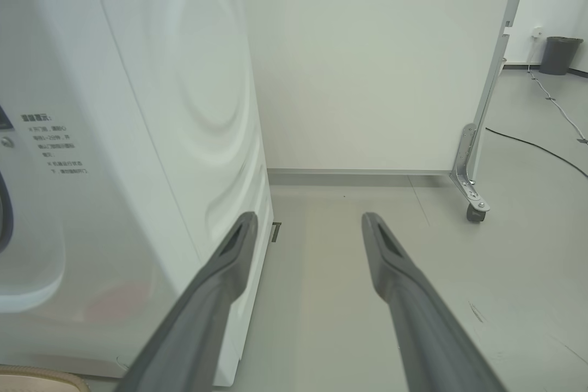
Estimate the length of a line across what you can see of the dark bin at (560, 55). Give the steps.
True size: about 25.0 cm
Opposite edges: (544, 51), (572, 58)
Size in pixels = sqrt((572 - 544)^2 + (58 - 51)^2) = 29 px
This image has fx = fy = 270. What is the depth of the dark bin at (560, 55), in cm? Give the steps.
Distance = focal length * true size / size in pixels = 270 * 25.0 / 29 = 232.8 cm
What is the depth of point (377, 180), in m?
0.995
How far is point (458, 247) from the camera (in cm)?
70.1
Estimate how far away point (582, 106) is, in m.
1.576
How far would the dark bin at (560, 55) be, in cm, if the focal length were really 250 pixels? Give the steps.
Distance = focal length * true size / size in pixels = 250 * 25.0 / 29 = 215.5 cm
